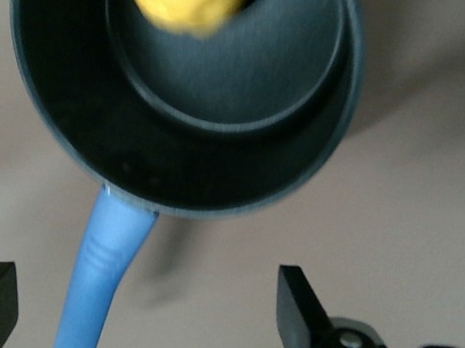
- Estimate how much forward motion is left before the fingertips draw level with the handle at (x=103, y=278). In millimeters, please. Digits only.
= 118
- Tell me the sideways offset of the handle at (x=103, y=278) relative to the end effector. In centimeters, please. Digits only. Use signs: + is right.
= -3.8
